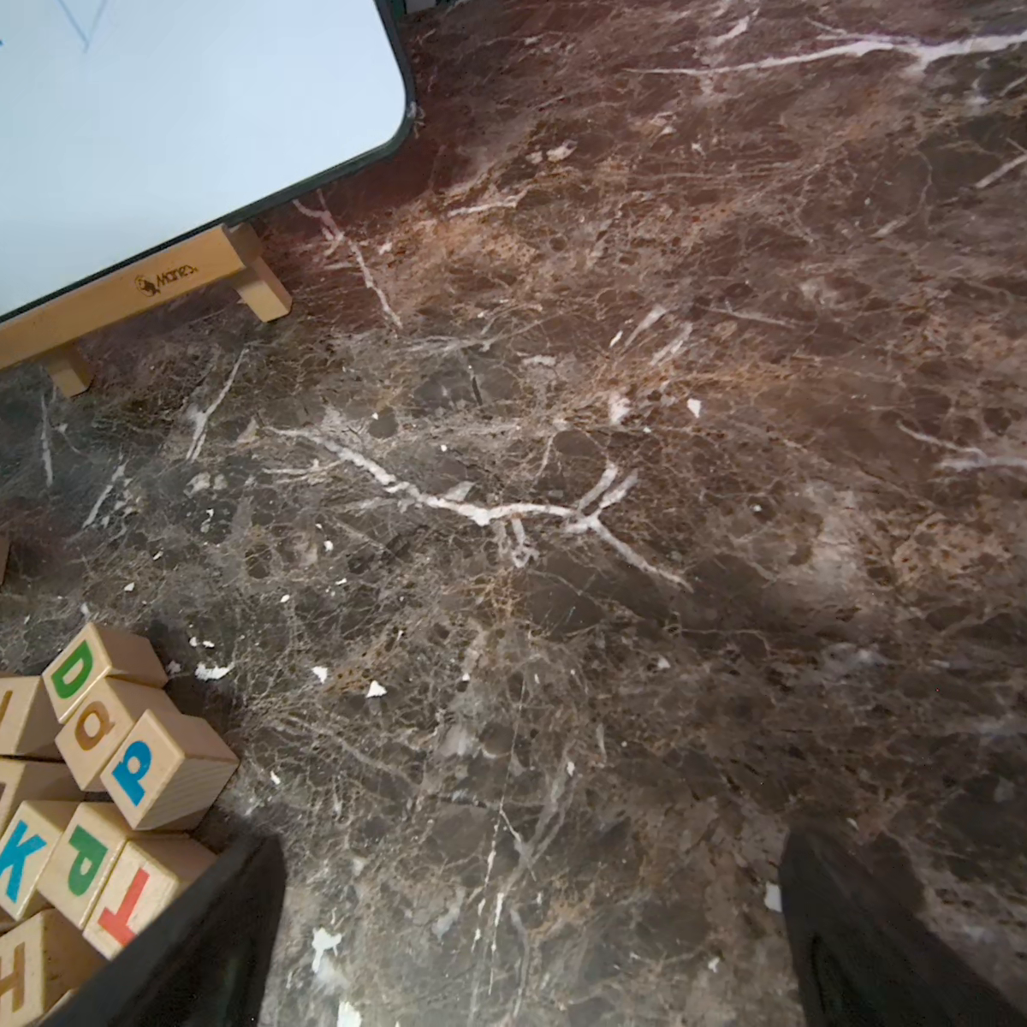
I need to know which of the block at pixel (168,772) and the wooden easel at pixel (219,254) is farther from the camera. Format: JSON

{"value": "wooden easel"}

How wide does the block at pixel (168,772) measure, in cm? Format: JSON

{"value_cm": 3.9}

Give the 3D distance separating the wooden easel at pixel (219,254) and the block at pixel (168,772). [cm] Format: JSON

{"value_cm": 22.7}

